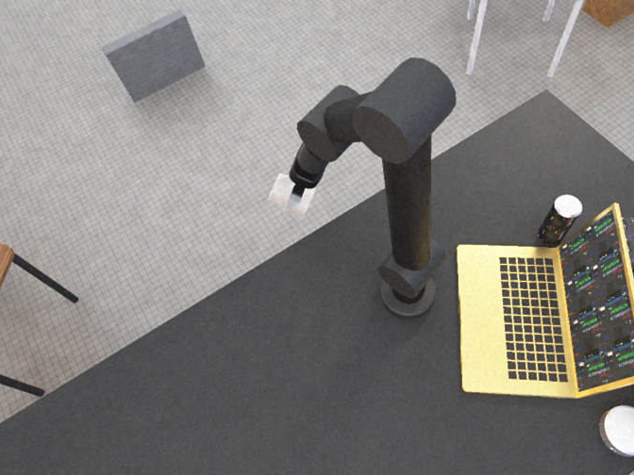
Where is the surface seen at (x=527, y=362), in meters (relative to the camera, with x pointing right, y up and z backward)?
(0.415, -0.246, -1.020)

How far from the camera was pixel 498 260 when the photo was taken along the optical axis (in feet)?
3.692

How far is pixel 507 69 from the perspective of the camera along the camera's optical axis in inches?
99.38

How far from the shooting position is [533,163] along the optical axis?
124.3cm

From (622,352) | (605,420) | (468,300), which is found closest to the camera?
(622,352)

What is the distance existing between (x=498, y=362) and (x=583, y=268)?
250mm

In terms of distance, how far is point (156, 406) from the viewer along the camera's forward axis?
1071mm

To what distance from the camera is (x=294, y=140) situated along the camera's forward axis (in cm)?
245.5

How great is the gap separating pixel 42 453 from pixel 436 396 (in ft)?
2.589

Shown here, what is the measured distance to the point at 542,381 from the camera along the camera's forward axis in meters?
1.002

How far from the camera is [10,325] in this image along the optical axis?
2.167 m

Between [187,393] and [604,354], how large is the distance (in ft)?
2.629

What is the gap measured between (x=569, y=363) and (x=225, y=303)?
72.0cm

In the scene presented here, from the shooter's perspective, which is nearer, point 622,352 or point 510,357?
point 622,352

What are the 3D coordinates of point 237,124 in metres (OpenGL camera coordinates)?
(-0.385, 0.546, -2.536)

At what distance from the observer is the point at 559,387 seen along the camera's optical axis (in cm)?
99.3

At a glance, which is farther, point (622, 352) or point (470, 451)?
point (470, 451)
